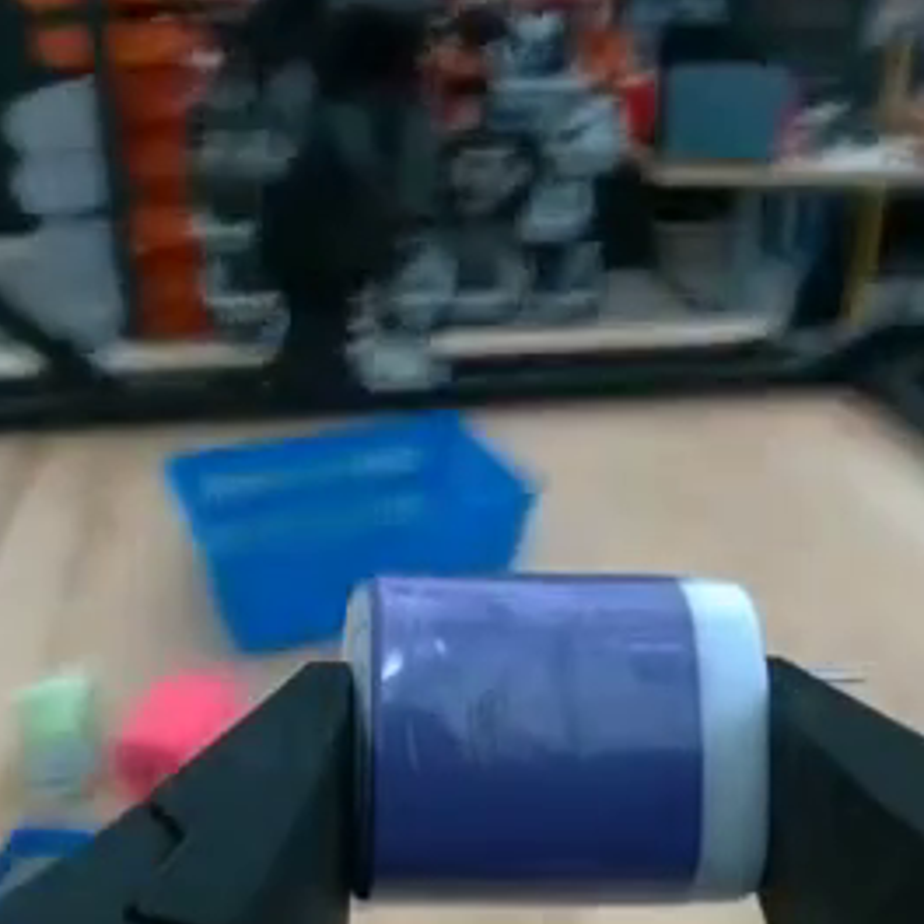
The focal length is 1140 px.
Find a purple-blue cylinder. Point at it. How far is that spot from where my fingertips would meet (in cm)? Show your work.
Where the fingertips would meet: at (547, 707), depth ~ 10.9 cm
Purple-blue cylinder: at (561, 736), depth ~ 8.9 cm
Forward = object depth - fingertip depth = 8.9 - 10.9 = -2.0 cm
Right of the fingertips ~ -0.1 cm
Down from the fingertips ~ -0.1 cm
Distance = sqrt(forward**2 + right**2 + down**2) = sqrt((-2.0)**2 + (-0.1)**2 + (-0.1)**2) = 2.0 cm
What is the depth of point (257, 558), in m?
0.47
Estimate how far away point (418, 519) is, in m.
0.48
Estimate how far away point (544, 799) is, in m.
0.09
